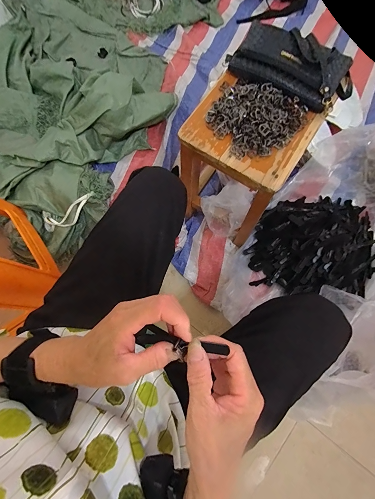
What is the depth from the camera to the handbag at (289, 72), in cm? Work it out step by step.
Edge pixels: (241, 42), (352, 91)
True size parallel to the image plane ≈ 23.7 cm
Size in pixels = √((352 − 241)² + (91 − 42)²) = 121 px
Focal length ≈ 260 px
Depth = focal length × true size ÷ size in pixels = 260 × 23.7 ÷ 121 = 50.9 cm
